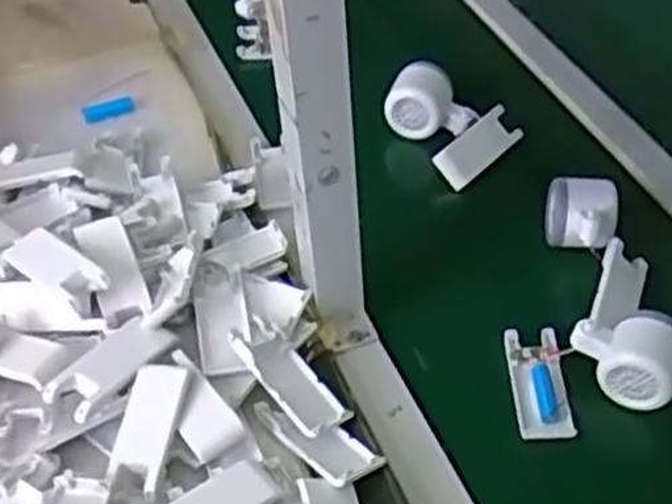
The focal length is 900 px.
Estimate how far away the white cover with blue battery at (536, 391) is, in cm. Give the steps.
Opposite edges: (515, 328), (536, 441)
Real span ≈ 8.7 cm
Span in pixels = √((536 − 515)² + (441 − 328)²) = 115 px
Depth = focal length × real span / span in pixels = 900 × 8.7 / 115 = 68.1 cm
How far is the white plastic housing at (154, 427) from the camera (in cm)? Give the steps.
Opposite edges: (163, 365), (120, 503)
Real span ≈ 10.2 cm
Span in pixels = √((163 − 120)² + (503 − 365)²) = 145 px
Depth = focal length × real span / span in pixels = 900 × 10.2 / 145 = 63.3 cm
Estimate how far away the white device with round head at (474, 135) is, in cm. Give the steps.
Opposite edges: (400, 70), (494, 162)
Real span ≈ 13.1 cm
Span in pixels = √((494 − 400)² + (162 − 70)²) = 132 px
Depth = focal length × real span / span in pixels = 900 × 13.1 / 132 = 89.3 cm
